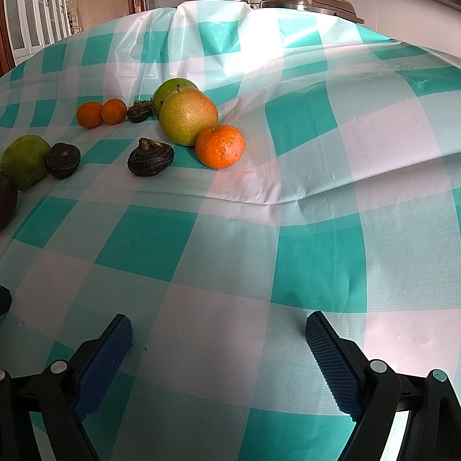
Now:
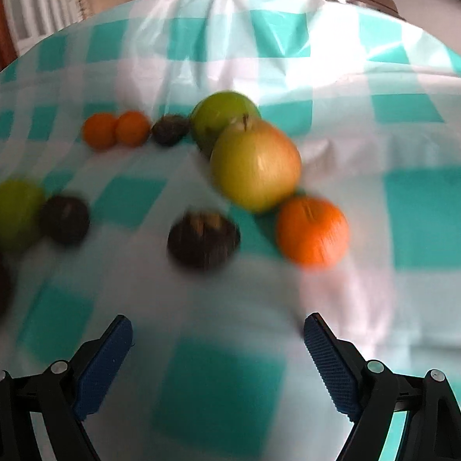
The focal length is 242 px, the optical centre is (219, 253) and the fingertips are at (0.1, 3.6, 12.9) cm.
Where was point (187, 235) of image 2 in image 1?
[139, 152]
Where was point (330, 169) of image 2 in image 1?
[237, 113]
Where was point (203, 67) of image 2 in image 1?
[166, 67]
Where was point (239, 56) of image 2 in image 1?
[191, 56]
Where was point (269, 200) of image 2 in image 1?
[193, 132]
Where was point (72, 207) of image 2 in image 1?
[70, 151]
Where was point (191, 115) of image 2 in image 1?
[152, 97]
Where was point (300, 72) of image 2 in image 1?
[234, 63]
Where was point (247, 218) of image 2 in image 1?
[183, 149]
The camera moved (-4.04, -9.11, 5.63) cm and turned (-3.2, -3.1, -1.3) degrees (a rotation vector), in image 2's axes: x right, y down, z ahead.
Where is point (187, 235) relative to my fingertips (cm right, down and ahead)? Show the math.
In image 1: (139, 152)
Lens distortion: too large to triangulate
Depth ≈ 13.3 cm
Right of the camera = (x - centre x) * depth / focal length = (187 - 219) * 13.3 / 242 = -1.8 cm
Down from the camera = (y - centre y) * depth / focal length = (235 - 253) * 13.3 / 242 = -1.0 cm
From the fingertips = (right, down, depth) - fingertips = (-1.8, -1.0, 13.3) - (0.1, 3.6, 12.9) = (-1.9, -4.6, 0.4) cm
Between the fingers? no
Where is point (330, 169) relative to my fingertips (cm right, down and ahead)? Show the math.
In image 1: (237, 113)
Lens distortion: too large to triangulate
Depth ≈ 13.9 cm
Right of the camera ≈ 7.2 cm
Down from the camera ≈ -5.5 cm
From the fingertips = (right, down, depth) - fingertips = (7.2, -5.5, 13.9) - (0.1, 3.6, 12.9) = (7.1, -9.1, 1.0) cm
Between the fingers? no
